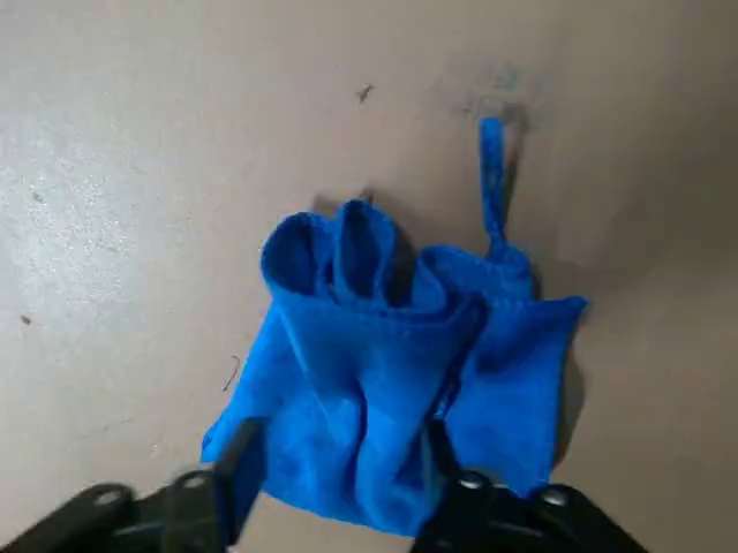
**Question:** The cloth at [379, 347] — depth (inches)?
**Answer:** 5.6 inches

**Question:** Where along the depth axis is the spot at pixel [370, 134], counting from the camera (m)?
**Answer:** 0.145 metres

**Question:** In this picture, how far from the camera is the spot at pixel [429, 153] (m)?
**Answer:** 0.148 metres

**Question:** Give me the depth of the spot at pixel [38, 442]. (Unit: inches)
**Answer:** 8.3 inches

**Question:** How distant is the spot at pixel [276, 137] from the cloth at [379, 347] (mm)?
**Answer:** 76 millimetres

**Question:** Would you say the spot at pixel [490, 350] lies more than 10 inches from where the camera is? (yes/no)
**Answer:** no

